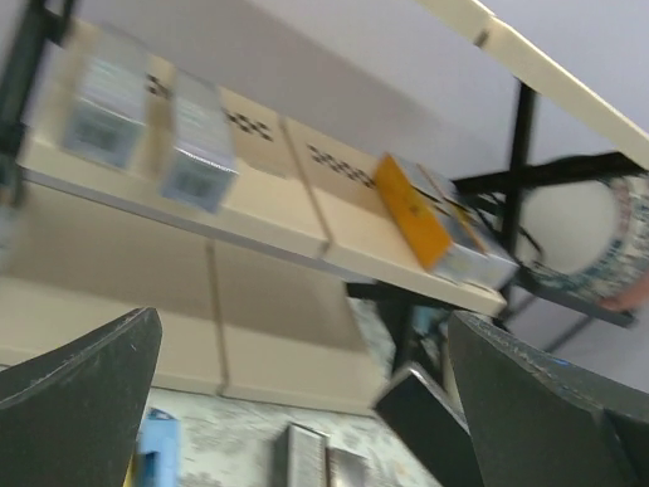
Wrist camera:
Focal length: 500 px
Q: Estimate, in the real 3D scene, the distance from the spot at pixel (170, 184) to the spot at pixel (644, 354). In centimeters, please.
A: approx. 78.5 centimeters
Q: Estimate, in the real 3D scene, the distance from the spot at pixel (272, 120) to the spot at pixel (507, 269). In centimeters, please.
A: approx. 30.4 centimeters
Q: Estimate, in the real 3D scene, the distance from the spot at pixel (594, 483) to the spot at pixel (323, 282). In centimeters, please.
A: approx. 68.9 centimeters
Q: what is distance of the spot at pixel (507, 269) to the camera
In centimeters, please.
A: approx. 51.8 centimeters
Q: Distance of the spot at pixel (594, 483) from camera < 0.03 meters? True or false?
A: false
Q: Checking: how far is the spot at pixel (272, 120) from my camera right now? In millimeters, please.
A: approx. 563 millimeters
